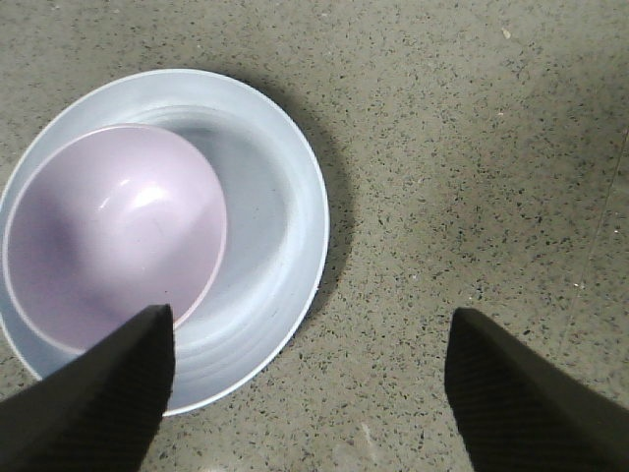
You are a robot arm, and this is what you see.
Which of the two, the bowl located at (116,226) or the plate, is closer to the fingers of the gripper? Answer in a sentence.
=> The plate is the closer one.
